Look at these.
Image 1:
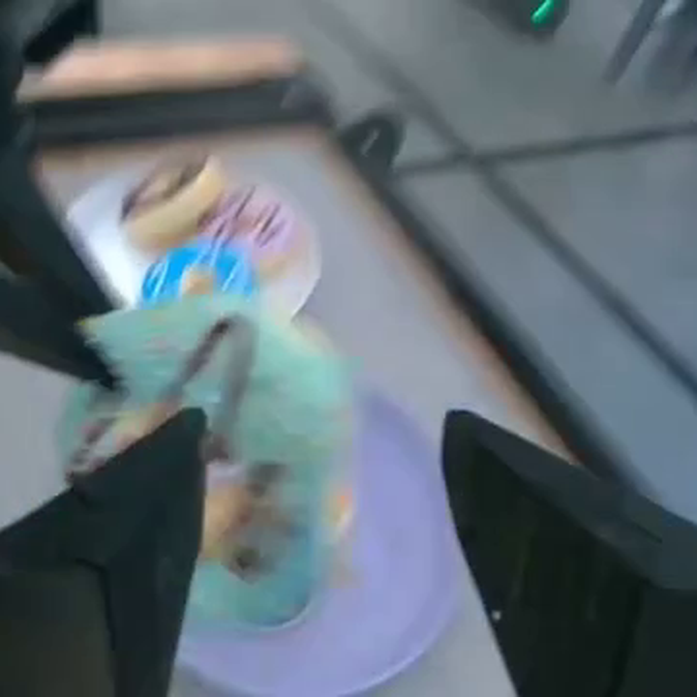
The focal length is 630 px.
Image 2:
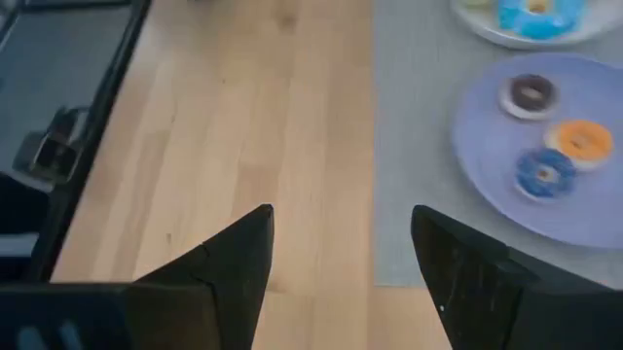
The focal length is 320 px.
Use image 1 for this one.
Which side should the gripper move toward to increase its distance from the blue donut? right
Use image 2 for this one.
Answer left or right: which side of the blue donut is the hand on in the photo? left
